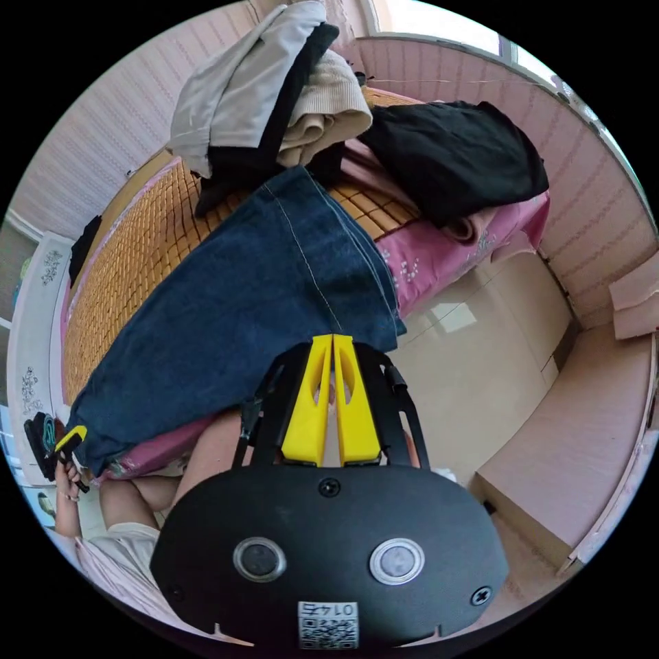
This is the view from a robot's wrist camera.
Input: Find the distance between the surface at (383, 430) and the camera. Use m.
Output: 0.06 m
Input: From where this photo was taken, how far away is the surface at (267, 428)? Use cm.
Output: 7 cm
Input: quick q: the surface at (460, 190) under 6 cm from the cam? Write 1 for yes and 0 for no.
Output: 0
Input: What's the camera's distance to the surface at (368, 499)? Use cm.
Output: 4 cm
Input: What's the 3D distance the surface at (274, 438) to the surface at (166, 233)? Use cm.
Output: 50 cm
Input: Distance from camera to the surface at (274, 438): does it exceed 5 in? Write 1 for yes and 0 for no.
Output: 0
